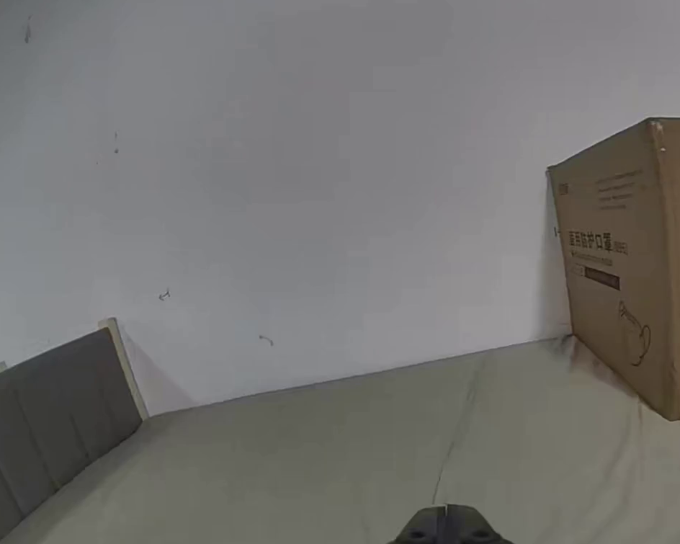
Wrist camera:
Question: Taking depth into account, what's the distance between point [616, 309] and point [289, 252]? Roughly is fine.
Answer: Roughly 89 cm.

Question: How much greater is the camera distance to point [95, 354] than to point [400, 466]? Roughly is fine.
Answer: Roughly 64 cm.

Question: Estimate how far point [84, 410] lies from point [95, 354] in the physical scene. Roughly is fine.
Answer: Roughly 20 cm.

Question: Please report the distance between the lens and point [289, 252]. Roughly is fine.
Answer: Roughly 123 cm.

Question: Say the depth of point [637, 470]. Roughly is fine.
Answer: Roughly 40 cm.

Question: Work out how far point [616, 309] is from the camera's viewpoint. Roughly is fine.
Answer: Roughly 70 cm.

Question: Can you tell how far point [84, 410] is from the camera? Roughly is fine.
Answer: Roughly 112 cm.

